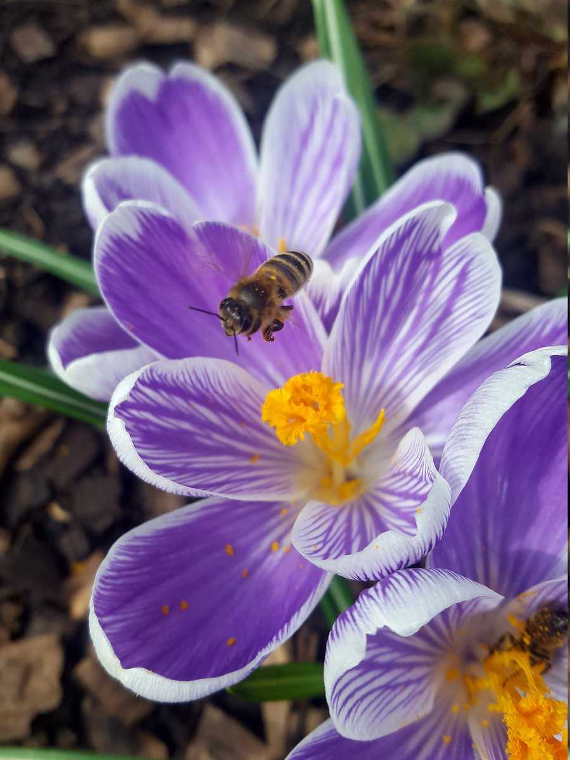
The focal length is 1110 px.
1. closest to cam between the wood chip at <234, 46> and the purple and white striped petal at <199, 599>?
the purple and white striped petal
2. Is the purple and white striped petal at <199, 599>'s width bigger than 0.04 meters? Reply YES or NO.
NO
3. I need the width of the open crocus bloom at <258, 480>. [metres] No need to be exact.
0.07 meters
